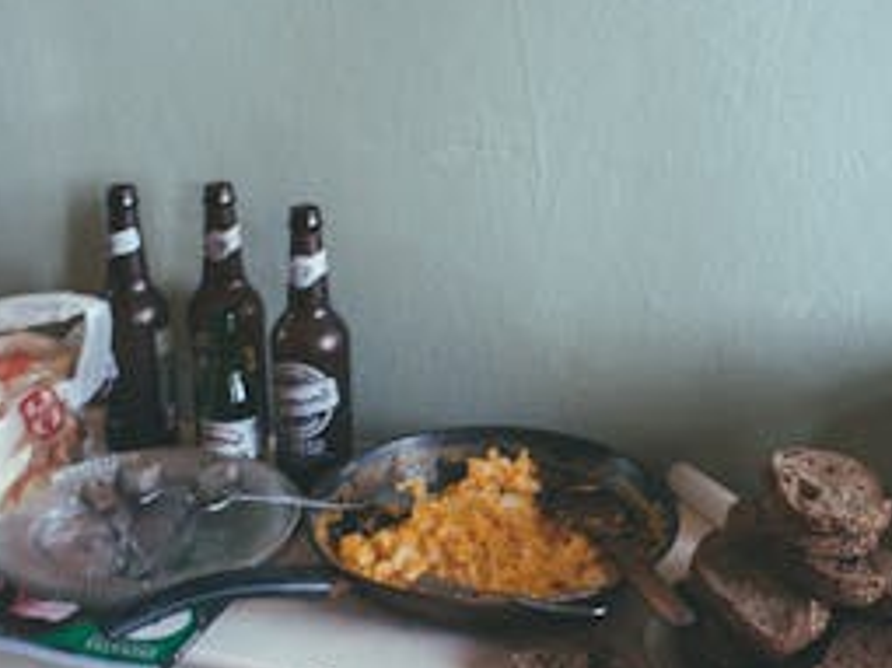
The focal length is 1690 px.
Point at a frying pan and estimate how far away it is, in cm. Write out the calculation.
Pixel: (442, 463)
Edge pixels: (99, 617), (673, 498)
Apparent span = √((673 − 99)² + (617 − 498)²) = 586 px
Real span ≈ 47.2 cm
Distance from the camera = focal length × real span ÷ apparent span = 1690 × 47.2 ÷ 586 = 136.1 cm
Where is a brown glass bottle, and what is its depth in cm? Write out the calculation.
Pixel: (309, 361)
Edge pixels: (306, 204), (313, 477)
Apparent span = √((313 − 306)² + (477 − 204)²) = 273 px
Real span ≈ 22.6 cm
Distance from the camera = focal length × real span ÷ apparent span = 1690 × 22.6 ÷ 273 = 139.9 cm
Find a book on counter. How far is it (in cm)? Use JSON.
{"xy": [47, 627], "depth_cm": 125.6}
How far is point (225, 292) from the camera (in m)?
1.433
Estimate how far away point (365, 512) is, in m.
1.345
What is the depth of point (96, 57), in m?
1.477
